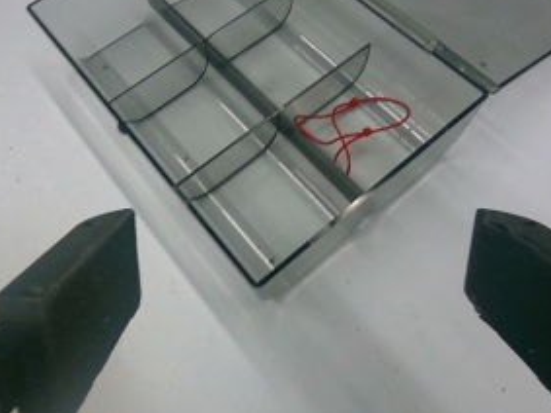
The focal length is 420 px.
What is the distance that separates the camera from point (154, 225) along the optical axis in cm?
20.4

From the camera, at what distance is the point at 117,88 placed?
0.236m

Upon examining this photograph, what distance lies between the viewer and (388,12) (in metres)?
0.190

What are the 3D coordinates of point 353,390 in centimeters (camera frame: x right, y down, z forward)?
(3.1, 7.4, 17.1)

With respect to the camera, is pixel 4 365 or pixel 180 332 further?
pixel 180 332

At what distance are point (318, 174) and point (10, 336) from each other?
0.531ft

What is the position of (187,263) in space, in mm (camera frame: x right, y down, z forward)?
(-41, 27, 195)

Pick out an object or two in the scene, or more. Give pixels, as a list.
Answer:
- clear grey compartment box (244, 168)
- red string (351, 125)

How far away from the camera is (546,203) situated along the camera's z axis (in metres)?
0.198

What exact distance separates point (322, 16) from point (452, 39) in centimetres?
7.4

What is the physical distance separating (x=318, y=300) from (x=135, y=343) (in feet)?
0.268

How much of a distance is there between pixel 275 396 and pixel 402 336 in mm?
58

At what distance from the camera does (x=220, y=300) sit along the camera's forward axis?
0.187 meters

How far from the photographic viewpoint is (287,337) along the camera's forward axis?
180 millimetres

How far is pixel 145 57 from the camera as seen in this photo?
24.3 centimetres

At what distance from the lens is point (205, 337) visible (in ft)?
0.596

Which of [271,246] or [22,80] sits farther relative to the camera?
[22,80]

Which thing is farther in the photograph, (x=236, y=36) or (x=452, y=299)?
(x=236, y=36)
